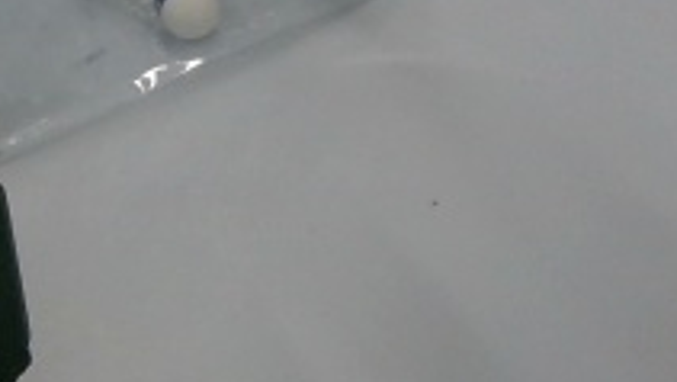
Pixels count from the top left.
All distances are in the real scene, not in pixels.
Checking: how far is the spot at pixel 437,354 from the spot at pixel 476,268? 3.6cm.
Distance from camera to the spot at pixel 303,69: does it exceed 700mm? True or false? False.
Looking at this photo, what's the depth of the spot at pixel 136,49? 32.0cm.
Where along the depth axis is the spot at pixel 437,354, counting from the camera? 23.1cm.
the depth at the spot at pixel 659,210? 26.2cm.
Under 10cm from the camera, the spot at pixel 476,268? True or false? False.
